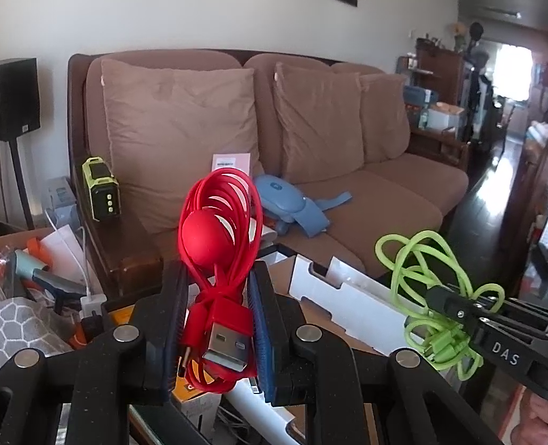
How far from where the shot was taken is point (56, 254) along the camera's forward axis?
0.676 metres

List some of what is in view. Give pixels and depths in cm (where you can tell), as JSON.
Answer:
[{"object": "brown sofa", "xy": [325, 143], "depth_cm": 134.9}, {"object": "coiled red USB cable", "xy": [219, 228]}, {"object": "green cable", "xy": [421, 266]}]

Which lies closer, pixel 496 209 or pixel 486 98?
pixel 496 209

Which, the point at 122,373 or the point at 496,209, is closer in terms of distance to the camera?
the point at 122,373

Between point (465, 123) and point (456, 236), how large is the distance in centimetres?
139.5

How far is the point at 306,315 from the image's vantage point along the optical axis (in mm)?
413

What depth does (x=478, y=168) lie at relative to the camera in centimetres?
338.4

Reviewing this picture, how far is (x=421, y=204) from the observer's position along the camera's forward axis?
4.166 feet

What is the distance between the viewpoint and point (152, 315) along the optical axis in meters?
0.085

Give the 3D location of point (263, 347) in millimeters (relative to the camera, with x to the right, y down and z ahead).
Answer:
(-2, 32, 81)

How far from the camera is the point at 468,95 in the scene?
264.6cm

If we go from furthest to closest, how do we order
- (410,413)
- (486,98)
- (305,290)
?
(486,98)
(305,290)
(410,413)

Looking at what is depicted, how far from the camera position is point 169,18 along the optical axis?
101.6 centimetres

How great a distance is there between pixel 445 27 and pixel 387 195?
9.713 feet

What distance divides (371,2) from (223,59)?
1.433m

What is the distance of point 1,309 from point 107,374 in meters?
0.420

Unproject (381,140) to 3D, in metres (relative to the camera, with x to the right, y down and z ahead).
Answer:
(0.587, -0.421, 1.659)

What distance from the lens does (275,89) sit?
1.209m
